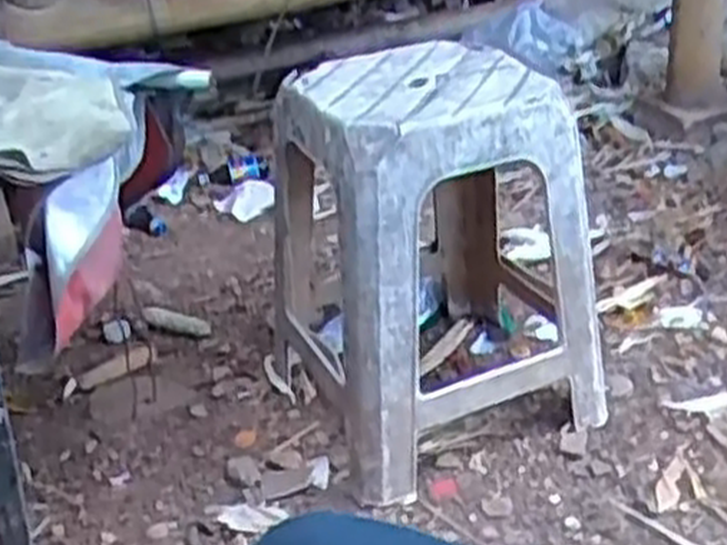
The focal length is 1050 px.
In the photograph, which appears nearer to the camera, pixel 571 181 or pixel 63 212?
pixel 63 212

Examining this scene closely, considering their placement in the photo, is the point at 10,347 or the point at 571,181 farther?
the point at 10,347

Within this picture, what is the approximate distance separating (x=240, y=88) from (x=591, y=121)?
2.895ft

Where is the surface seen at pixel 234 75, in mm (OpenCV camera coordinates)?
(-322, -494, 2656)

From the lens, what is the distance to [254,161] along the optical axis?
2.422m

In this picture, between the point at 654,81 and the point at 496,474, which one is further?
the point at 654,81

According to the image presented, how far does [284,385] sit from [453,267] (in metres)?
0.334

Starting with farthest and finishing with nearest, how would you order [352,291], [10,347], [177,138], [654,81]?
[654,81] → [10,347] → [177,138] → [352,291]

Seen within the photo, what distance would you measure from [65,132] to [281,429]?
1.874ft

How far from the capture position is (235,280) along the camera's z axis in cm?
192.8

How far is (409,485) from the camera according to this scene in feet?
4.253

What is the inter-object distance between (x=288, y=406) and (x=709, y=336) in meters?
0.654

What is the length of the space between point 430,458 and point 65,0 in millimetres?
927

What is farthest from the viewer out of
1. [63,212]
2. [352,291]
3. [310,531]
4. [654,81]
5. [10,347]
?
[654,81]

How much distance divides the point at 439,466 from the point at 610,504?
8.84 inches

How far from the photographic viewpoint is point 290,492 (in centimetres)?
134.0

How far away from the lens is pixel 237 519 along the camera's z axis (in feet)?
4.244

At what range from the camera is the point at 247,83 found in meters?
2.676

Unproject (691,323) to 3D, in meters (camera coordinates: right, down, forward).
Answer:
(0.523, 0.081, 1.645)

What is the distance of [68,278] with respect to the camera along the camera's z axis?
1.097 m

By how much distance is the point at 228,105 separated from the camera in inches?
104.20

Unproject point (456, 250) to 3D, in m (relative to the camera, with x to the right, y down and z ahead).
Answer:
(0.149, -0.035, 1.671)

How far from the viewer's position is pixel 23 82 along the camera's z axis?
1118 millimetres
